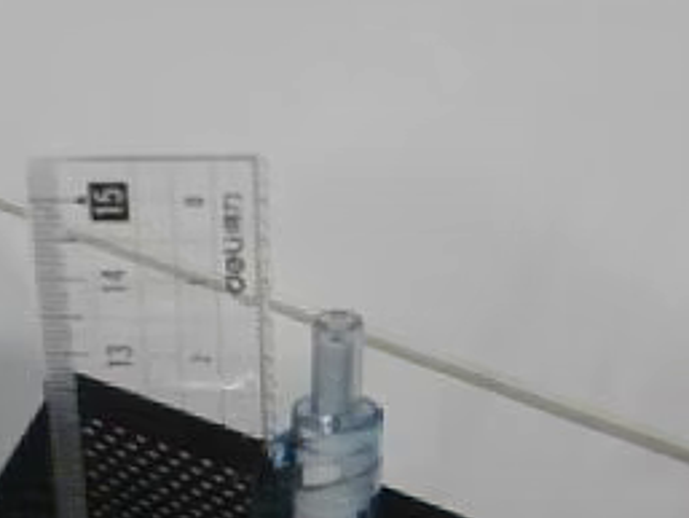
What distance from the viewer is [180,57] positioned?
37.5cm

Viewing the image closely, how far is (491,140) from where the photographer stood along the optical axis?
0.362m

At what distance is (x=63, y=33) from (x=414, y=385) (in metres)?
0.152

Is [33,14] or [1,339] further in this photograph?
[33,14]

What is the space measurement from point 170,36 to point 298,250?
8.7cm

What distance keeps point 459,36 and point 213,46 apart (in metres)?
0.070

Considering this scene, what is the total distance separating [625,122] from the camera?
369 millimetres

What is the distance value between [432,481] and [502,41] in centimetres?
14.7

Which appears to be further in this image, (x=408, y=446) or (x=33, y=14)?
(x=33, y=14)

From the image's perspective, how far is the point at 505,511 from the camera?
0.289 metres

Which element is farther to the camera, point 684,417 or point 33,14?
point 33,14

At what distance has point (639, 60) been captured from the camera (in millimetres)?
385

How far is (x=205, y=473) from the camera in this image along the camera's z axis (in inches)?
6.73

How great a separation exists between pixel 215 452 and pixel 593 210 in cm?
19.9

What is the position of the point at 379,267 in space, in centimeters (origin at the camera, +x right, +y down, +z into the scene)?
(0.8, 0.2, 33.1)

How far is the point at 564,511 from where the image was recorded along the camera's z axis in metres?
0.290

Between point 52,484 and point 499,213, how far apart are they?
19.5 cm

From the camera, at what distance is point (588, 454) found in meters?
0.300

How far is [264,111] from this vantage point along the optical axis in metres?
0.363

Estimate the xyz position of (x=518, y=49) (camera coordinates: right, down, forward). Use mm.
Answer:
(48, -58, 385)

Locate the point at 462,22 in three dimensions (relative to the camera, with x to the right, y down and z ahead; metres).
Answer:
(0.033, -0.067, 0.391)
